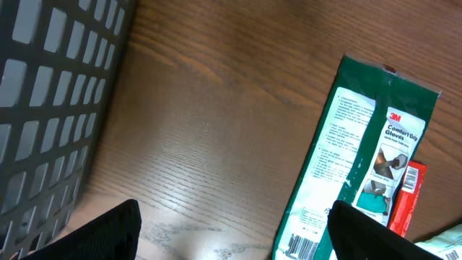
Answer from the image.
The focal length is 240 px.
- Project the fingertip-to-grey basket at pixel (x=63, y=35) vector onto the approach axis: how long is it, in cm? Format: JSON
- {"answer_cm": 9.3}
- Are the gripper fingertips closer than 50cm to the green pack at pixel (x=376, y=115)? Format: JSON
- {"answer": true}
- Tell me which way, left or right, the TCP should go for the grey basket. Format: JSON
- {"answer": "left"}
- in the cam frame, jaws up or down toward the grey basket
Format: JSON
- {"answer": "up"}
